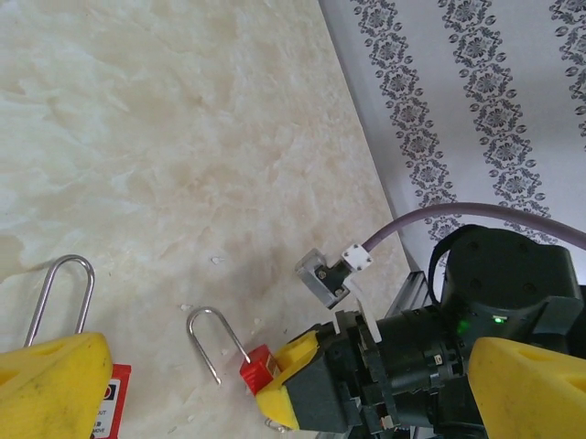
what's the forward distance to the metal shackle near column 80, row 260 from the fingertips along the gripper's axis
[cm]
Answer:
12.2
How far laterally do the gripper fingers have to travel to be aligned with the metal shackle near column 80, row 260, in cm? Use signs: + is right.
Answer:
-13.2
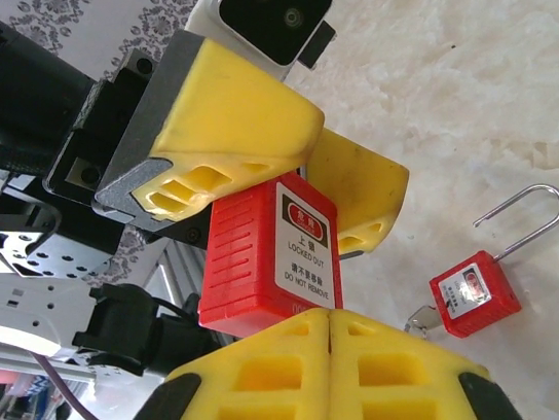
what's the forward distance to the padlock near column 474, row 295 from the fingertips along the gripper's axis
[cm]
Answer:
12.7
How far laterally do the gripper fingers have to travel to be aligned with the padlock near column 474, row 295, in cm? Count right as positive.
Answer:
+9.4
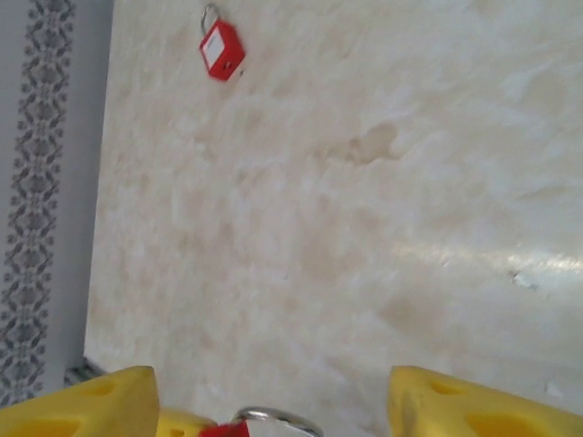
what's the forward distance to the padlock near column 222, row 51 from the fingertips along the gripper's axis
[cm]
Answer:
38.2
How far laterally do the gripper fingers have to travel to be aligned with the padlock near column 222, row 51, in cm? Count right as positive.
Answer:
-4.4
